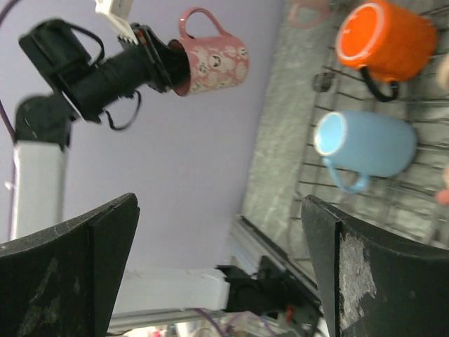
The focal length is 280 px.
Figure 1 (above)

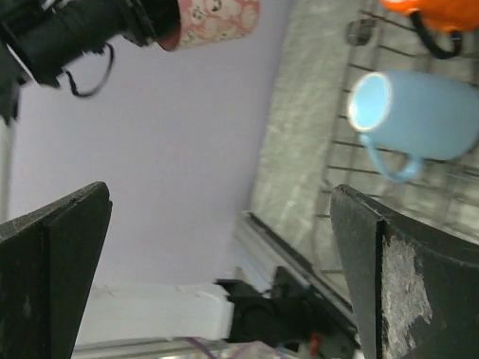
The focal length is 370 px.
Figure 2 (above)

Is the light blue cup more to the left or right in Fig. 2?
right

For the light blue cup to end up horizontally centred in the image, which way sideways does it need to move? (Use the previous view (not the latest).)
left

